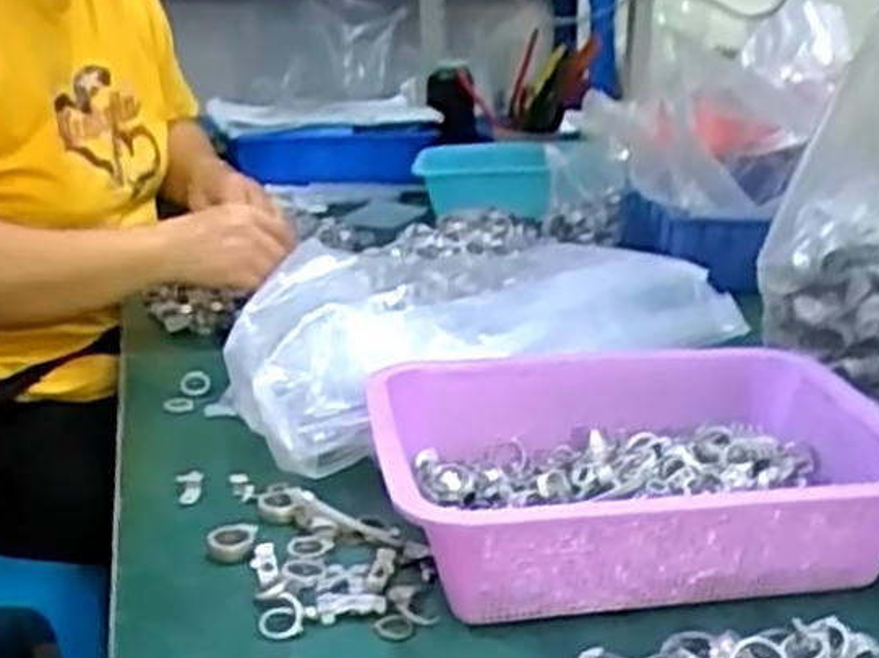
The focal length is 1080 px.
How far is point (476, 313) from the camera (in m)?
0.759
